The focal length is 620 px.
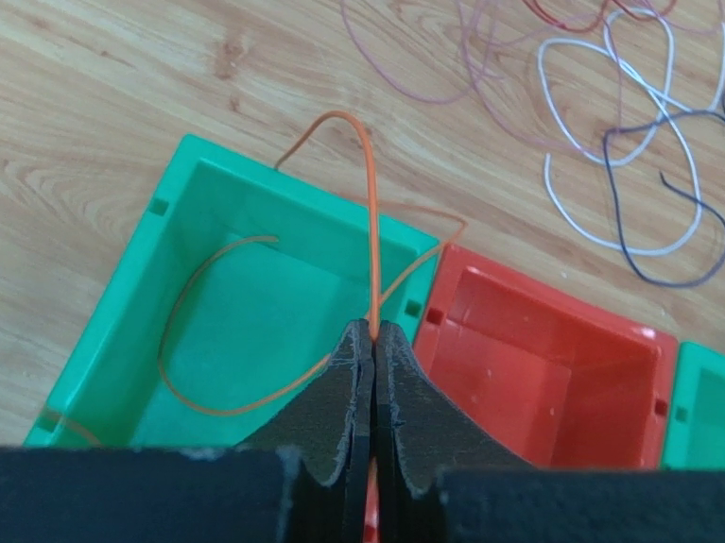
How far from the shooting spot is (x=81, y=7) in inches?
13.75

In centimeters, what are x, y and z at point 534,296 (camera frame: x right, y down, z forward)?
(7.7, 1.1, 27.2)

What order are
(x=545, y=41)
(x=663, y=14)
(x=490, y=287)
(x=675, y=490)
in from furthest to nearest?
(x=663, y=14) > (x=545, y=41) > (x=490, y=287) > (x=675, y=490)

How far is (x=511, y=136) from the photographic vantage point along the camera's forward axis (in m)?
0.386

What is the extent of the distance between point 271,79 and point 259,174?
12.6 cm

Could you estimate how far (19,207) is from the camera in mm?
313

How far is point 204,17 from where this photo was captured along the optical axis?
0.364 m

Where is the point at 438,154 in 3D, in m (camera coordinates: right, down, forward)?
(0.046, -0.071, 0.372)

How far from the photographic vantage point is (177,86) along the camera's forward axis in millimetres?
349

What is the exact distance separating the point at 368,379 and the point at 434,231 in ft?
0.844

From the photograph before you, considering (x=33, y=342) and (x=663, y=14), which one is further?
(x=663, y=14)

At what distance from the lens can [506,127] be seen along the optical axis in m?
0.387

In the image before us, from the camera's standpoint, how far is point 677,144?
413mm

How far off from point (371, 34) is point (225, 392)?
23.5cm

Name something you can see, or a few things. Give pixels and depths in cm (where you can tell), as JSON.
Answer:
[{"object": "red bin", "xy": [538, 373], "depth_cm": 34.4}, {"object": "orange cable", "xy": [371, 201]}]

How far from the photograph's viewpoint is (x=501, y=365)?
342 mm

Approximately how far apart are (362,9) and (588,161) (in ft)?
0.575

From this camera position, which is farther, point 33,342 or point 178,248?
point 33,342
